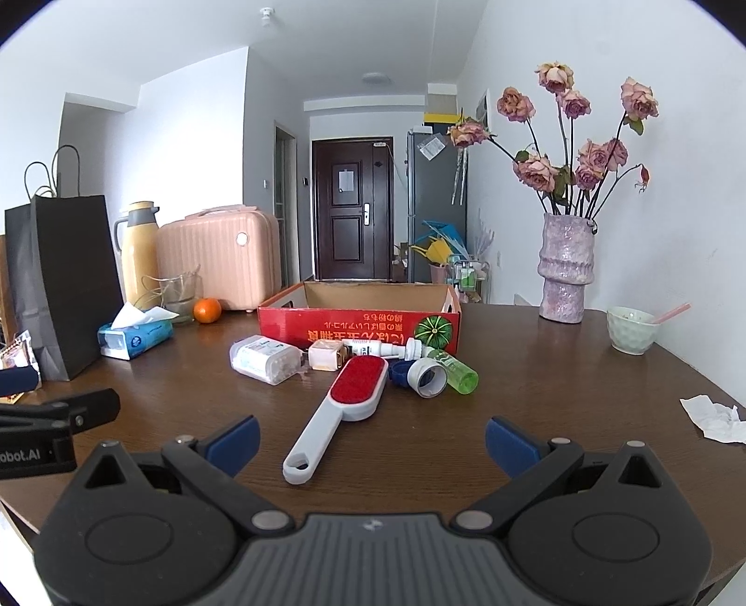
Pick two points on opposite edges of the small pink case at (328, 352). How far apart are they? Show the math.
Physical size ≈ 4.7 cm
Edge pixels: (328, 340), (328, 371)
Apparent size = 371 − 340 = 31 px
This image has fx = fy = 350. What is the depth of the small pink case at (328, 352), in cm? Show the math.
Distance from the camera = focal length × physical size ÷ apparent size = 350 × 4.7 ÷ 31 = 53.1 cm
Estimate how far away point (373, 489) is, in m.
0.278
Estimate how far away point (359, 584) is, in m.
0.041
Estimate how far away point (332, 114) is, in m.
4.345
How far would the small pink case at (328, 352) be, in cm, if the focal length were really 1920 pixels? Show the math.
Distance from the camera = focal length × physical size ÷ apparent size = 1920 × 4.7 ÷ 31 = 291.1 cm
